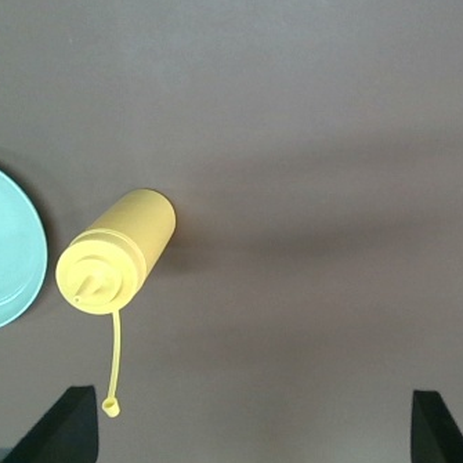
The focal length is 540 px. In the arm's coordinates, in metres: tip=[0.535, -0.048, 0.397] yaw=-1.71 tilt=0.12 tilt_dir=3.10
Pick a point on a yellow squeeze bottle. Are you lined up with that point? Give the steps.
Yellow squeeze bottle: at (102, 270)
Going straight down, the gripper lands at: (276, 175)
Gap right in the image ~ -0.128 m
Gap up in the image ~ -0.040 m
Image right, in the arm's axes = (cos(yaw), sin(yaw)) = (cos(-1.71), sin(-1.71)) = (-0.139, -0.990)
Image up, in the arm's axes = (-sin(yaw), cos(yaw)) = (0.990, -0.139)
Move = gap right * image right + gap up * image up = -0.128 * (-0.139, -0.990) + (-0.040) * (0.990, -0.139) = (-0.022, 0.132) m
New position = tip + move = (0.535, -0.048) + (-0.022, 0.132) = (0.513, 0.084) m
Length of the move = sqrt((-0.022)**2 + 0.132**2) = 0.134 m
Lined up (within 0.02 m)? 0.134 >= 0.02, so no
